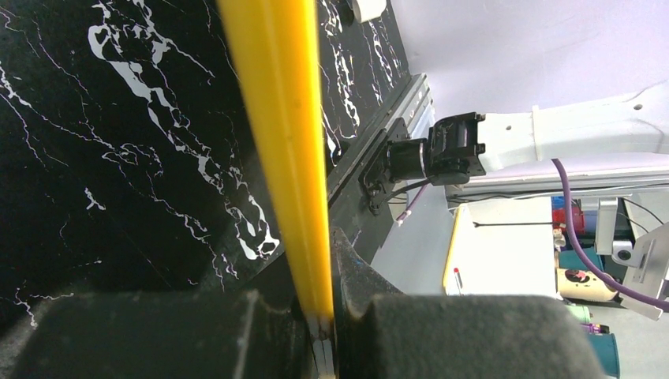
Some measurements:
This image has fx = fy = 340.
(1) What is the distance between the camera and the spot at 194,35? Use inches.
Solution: 10.4 inches.
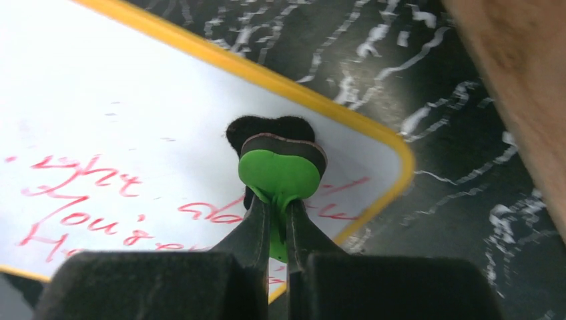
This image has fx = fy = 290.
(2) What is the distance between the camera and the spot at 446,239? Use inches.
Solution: 9.4 inches.
